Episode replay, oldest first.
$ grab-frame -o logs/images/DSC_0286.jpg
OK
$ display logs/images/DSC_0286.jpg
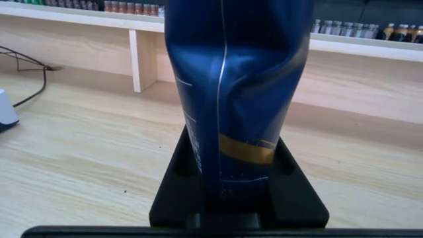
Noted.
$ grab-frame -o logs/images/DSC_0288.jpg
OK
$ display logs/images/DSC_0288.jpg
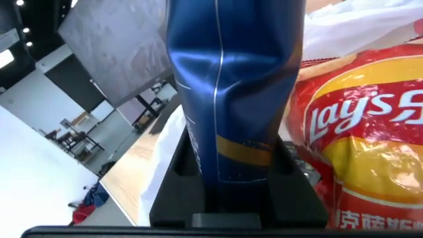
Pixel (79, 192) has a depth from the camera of 98.7 inches.
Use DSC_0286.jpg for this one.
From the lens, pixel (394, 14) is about 55.5 inches away.
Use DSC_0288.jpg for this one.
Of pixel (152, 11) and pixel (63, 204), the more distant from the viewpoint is pixel (63, 204).
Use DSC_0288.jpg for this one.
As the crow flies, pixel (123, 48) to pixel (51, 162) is 100.6 inches.
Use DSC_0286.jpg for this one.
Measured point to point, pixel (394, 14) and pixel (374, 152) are 60.2 inches apart.
